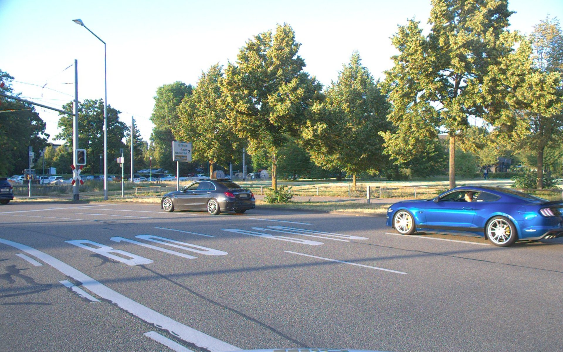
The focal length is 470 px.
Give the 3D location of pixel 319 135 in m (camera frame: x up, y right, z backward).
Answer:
(1.89, 1.73, -24.76)

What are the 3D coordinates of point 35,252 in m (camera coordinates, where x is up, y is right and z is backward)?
(-1.49, -4.93, -9.33)

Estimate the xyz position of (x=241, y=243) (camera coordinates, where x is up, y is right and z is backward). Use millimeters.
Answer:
(-1520, -1024, -10829)

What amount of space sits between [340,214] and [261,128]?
892cm

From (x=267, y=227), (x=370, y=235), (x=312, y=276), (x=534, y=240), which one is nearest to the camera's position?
(x=312, y=276)

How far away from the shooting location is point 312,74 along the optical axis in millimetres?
25834

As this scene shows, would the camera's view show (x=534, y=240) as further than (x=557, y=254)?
Yes

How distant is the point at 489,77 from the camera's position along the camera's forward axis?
17.2 meters

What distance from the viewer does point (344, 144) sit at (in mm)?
30750

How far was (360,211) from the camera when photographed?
19667 mm

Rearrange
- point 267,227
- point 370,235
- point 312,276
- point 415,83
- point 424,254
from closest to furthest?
point 312,276 < point 424,254 < point 370,235 < point 267,227 < point 415,83

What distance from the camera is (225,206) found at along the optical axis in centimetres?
1915

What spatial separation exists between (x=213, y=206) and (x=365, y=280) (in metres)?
13.3

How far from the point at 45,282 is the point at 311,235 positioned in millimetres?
6947

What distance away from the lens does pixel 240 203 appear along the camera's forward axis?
62.1ft

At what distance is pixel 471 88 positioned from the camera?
58.5ft

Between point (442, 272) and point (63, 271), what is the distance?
6.06 metres

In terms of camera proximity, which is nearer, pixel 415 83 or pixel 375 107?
pixel 415 83

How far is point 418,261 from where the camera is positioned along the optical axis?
8.65 meters

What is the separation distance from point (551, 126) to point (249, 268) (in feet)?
65.8

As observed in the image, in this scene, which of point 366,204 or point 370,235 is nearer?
point 370,235

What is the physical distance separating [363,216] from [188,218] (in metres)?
6.60

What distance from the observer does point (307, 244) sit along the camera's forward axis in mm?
10740
